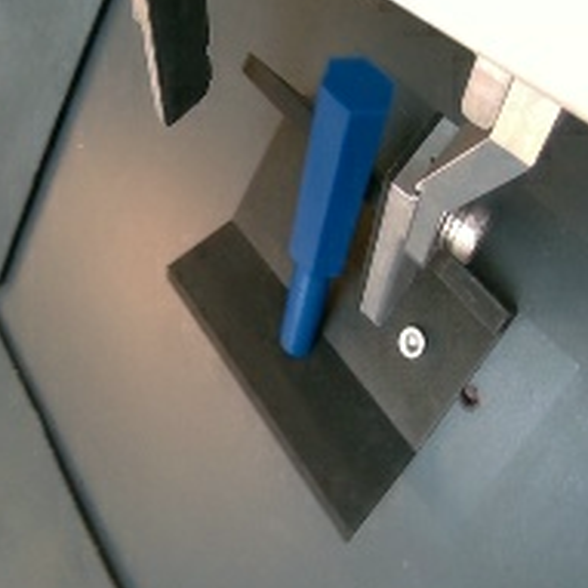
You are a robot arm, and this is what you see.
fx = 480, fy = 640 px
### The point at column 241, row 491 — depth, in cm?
24.8 cm.

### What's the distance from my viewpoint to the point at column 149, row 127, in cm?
27.8 cm.

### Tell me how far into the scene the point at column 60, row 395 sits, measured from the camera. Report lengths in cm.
31.4 cm.

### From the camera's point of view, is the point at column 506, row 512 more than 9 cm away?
Yes.

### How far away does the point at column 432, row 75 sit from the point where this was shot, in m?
0.206 m.

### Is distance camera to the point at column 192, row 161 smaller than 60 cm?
Yes.

